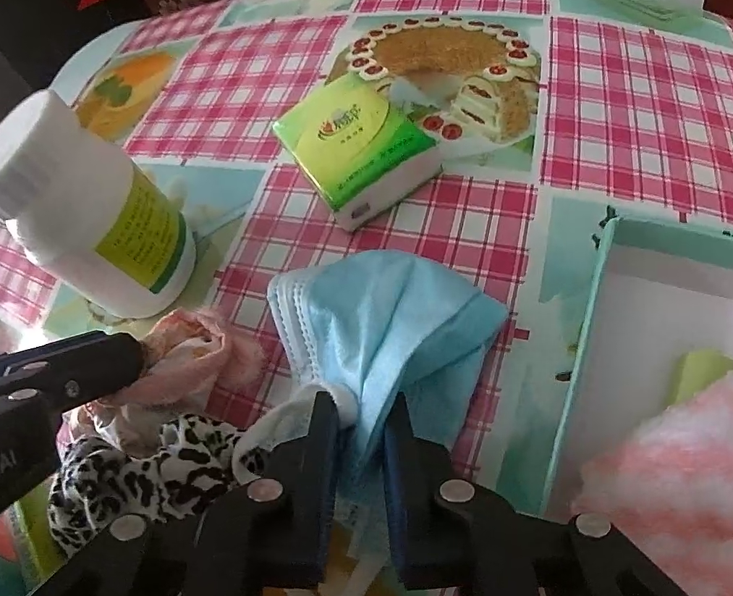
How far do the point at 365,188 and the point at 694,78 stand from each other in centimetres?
17.9

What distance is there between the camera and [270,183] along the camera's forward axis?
19.8cm

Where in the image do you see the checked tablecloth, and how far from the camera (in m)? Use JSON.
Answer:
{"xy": [621, 118], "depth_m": 0.160}

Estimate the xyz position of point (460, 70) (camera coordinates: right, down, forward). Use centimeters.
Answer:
(4.7, -11.1, 19.5)

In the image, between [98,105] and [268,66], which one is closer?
[268,66]

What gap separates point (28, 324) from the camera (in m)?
0.207

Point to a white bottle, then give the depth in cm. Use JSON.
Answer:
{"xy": [86, 205], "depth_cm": 12.8}

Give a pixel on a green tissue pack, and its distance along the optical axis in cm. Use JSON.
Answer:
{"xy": [357, 147], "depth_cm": 16.0}

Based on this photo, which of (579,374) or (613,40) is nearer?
(579,374)

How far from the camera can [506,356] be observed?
0.137 metres

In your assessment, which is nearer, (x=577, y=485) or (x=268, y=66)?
(x=577, y=485)

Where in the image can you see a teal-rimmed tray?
(600, 284)

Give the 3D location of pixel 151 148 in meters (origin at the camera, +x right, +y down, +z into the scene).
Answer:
(-0.129, -0.090, 0.235)

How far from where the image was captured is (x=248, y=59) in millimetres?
244

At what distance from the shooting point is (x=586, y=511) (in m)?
0.099

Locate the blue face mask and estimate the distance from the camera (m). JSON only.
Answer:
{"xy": [390, 313], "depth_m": 0.124}

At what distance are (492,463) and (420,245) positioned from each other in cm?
8.2

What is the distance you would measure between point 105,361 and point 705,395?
0.169 m

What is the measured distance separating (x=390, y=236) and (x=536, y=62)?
0.389ft

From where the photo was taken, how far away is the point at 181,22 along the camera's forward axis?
302 mm

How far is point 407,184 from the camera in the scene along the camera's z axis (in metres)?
0.166

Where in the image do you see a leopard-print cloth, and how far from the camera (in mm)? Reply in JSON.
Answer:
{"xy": [144, 473], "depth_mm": 109}

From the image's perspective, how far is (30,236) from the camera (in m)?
0.121
